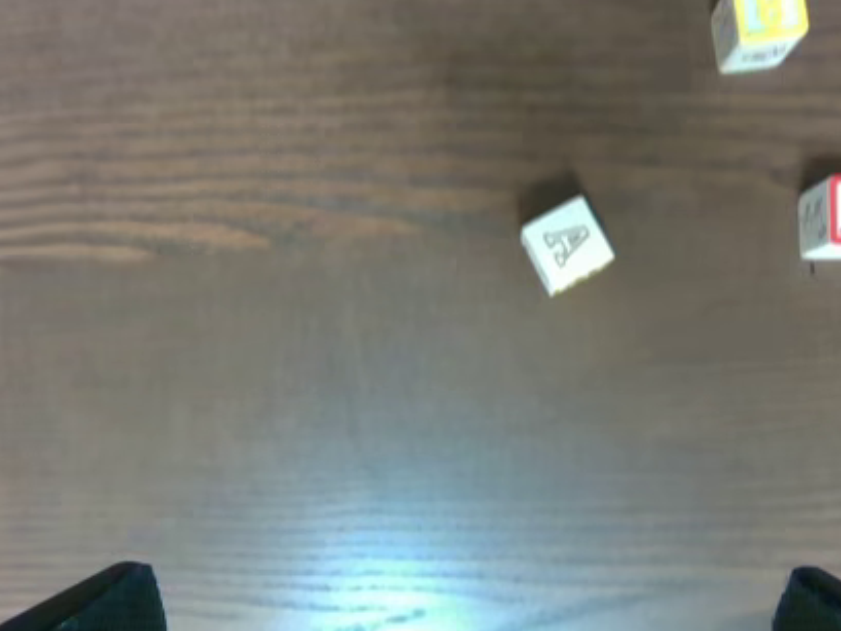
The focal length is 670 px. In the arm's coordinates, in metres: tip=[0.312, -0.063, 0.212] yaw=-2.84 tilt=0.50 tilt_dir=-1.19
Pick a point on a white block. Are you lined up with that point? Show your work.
White block: pixel (778, 23)
Where the gripper would land: (479, 454)
Error right in the picture ≈ 0.127 m
Error up in the picture ≈ 0.188 m
Picture right, in the arm's axes = (cos(yaw), sin(yaw)) = (cos(-2.84), sin(-2.84)) = (-0.955, -0.297)
Picture up, in the arm's axes = (-sin(yaw), cos(yaw)) = (0.297, -0.955)
Move = error right * picture right + error up * picture up = 0.127 * (-0.955, -0.297) + 0.188 * (0.297, -0.955) = (-0.065, -0.217) m
New position = tip + move = (0.312, -0.063) + (-0.065, -0.217) = (0.247, -0.280) m
Length of the move = sqrt((-0.065)^2 + (-0.217)^2) = 0.227 m
Lined up (within 0.02 m)? 0.227 >= 0.02, so no
